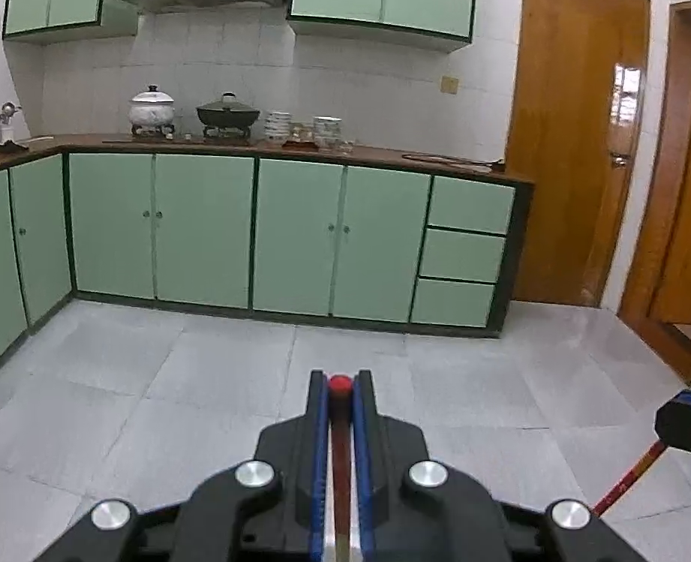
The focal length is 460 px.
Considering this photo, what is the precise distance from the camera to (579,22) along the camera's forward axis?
206.4 centimetres

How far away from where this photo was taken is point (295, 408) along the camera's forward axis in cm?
154.5

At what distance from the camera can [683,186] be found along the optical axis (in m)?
2.244

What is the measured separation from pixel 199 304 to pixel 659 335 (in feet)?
8.640

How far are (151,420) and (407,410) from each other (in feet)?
2.913

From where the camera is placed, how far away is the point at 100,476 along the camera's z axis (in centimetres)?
110.1

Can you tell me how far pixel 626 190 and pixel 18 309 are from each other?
327.6cm

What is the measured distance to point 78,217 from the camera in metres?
1.912

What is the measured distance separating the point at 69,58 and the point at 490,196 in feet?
7.931

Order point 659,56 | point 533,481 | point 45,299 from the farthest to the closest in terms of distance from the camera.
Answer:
point 659,56, point 45,299, point 533,481

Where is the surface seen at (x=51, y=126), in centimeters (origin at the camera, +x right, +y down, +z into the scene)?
(-174.9, -91.6, 222.7)

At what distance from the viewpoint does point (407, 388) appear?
1730mm

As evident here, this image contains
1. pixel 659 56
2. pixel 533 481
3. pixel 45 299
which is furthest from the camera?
pixel 659 56

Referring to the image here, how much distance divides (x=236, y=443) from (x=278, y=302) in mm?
845

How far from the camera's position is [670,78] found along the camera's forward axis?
6.604 feet

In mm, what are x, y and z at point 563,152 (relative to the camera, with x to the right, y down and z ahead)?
(1246, -729, 2358)

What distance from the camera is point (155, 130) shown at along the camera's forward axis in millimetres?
2005

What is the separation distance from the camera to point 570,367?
1.971 m

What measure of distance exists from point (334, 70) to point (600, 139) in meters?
1.584

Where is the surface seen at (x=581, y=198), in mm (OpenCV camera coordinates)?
(1401, -486, 2458)

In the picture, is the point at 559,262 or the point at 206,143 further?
the point at 559,262

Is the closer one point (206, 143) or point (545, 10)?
point (206, 143)
